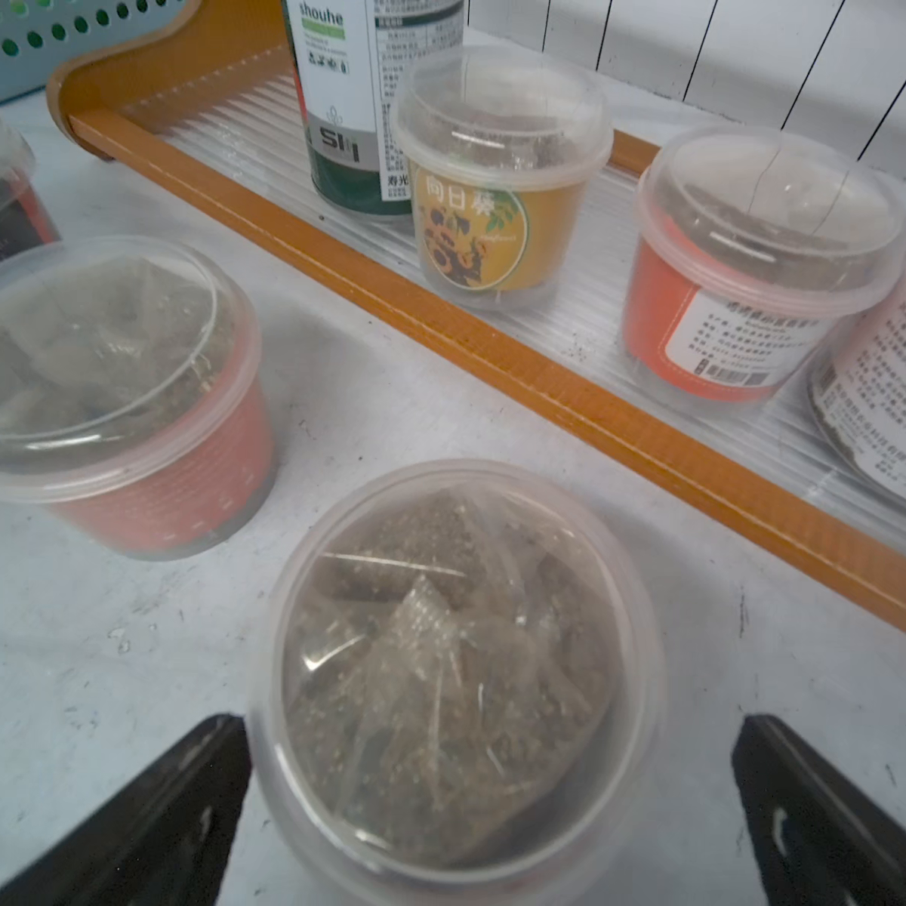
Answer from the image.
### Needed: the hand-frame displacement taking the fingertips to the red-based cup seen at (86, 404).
9.9cm to the left; 4.3cm up; 5.1cm forward

